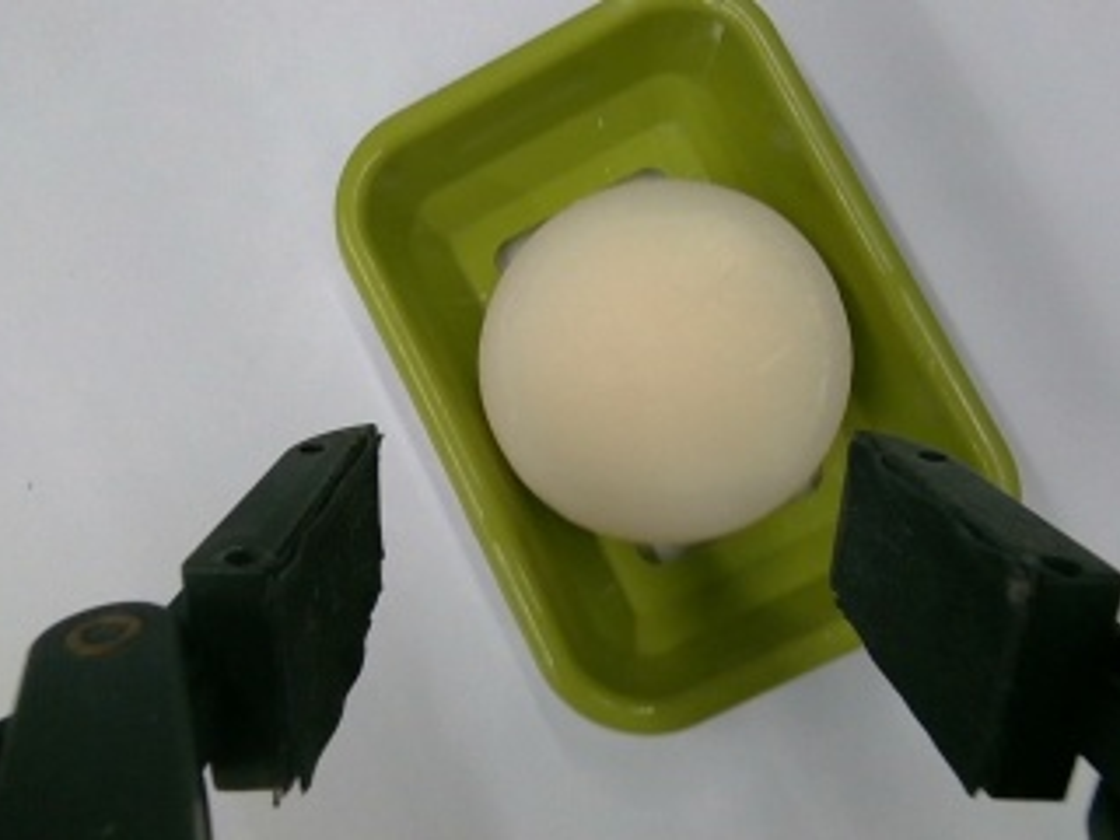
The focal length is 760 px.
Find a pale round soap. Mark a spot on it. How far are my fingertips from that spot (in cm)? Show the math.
Where the fingertips would meet: at (594, 463), depth: about 11.2 cm
Pale round soap: at (666, 337), depth: about 12.8 cm
Ahead = object depth - fingertip depth = 12.8 - 11.2 = 1.6 cm
Right of the fingertips: about 1.3 cm
Down from the fingertips: about -2.0 cm
Total distance = sqrt(ahead^2 + right^2 + down^2) = sqrt(1.6^2 + 1.3^2 + (-2.0)^2) = 2.9 cm
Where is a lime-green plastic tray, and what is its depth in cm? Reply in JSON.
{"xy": [656, 89], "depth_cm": 16.2}
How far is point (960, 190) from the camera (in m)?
0.168
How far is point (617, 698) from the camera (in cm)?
13.9
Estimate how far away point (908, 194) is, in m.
0.169
